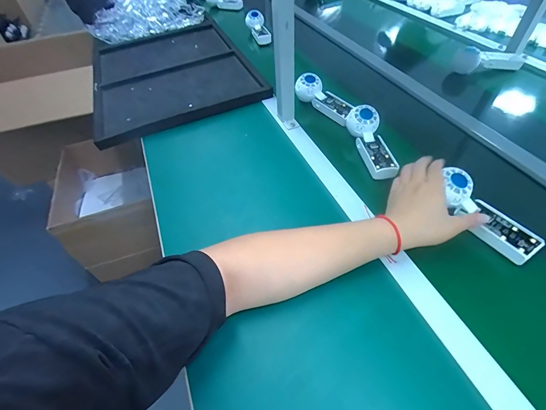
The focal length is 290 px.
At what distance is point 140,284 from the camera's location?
27.8 cm

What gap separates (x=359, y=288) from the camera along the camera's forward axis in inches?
15.33

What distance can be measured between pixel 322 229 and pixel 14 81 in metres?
1.238

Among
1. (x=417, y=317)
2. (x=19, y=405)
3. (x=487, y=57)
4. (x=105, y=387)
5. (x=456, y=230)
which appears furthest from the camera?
(x=487, y=57)

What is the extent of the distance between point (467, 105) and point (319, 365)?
97.3 centimetres

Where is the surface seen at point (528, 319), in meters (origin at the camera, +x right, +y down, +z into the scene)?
(0.454, 0.202, 0.521)

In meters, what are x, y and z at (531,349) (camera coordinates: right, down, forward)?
(0.446, 0.250, 0.507)

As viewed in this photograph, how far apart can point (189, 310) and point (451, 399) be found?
0.995ft

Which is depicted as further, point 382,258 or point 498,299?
point 498,299

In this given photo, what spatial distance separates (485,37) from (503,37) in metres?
0.047

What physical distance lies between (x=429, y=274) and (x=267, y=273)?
407mm

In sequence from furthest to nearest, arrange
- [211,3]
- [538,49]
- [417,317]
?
[211,3], [538,49], [417,317]

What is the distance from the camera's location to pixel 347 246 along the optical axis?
1.234 ft

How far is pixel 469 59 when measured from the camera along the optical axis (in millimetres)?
749

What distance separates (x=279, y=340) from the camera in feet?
1.256

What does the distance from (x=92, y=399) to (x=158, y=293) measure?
0.097 metres

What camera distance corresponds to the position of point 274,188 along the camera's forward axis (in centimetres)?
73.2

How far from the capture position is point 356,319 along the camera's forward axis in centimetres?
38.1

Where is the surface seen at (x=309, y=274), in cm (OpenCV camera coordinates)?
(4.7, 9.0, 38.2)

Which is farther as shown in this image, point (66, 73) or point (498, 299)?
point (66, 73)

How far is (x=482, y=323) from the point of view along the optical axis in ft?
1.829

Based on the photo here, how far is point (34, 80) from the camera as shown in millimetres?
1024

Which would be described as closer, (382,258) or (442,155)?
(382,258)
